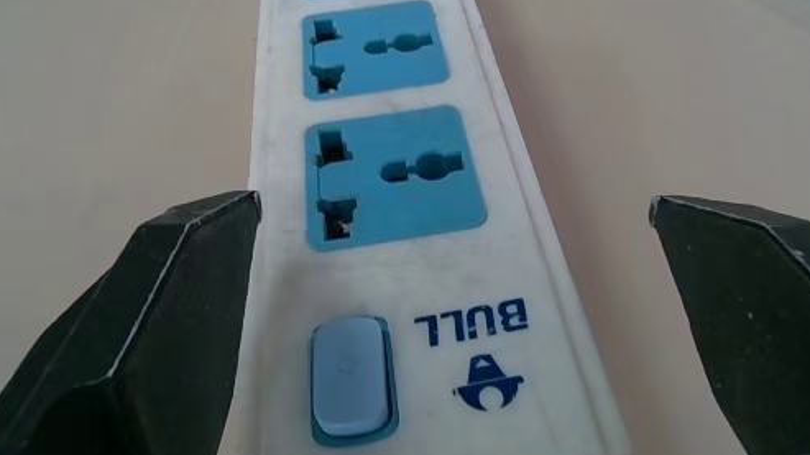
Report the longest visible dimension of the blue switch.
-> 1.9 centimetres
What's the minimum gripper opening that fits around the blue switch?
-> 1.2 centimetres
